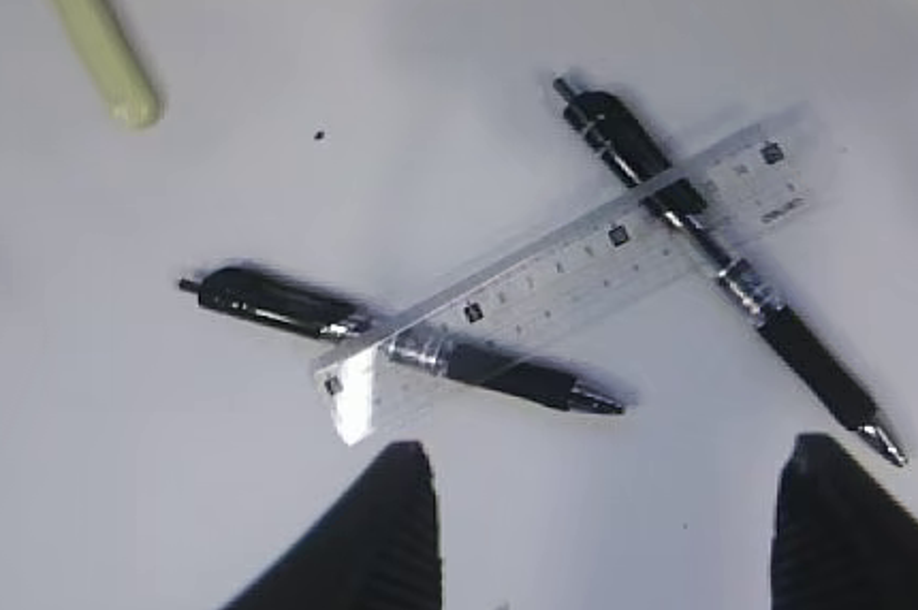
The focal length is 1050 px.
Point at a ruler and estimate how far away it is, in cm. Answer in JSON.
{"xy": [611, 257], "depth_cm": 30.2}
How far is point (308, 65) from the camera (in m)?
0.33
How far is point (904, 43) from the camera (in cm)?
29.5
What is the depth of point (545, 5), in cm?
31.5
